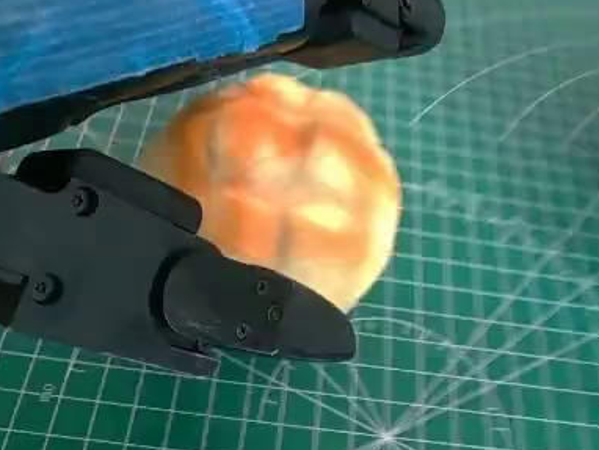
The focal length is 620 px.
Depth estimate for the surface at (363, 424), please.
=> roughly 6.5 inches
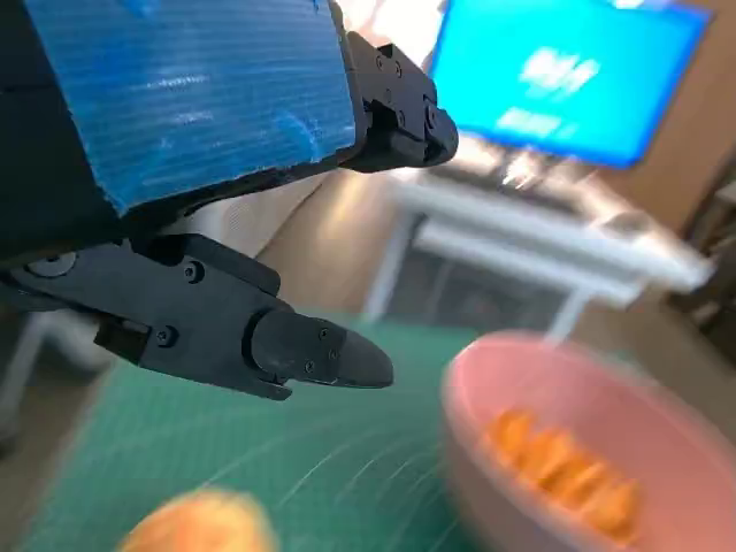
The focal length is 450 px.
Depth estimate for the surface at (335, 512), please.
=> roughly 11.3 inches
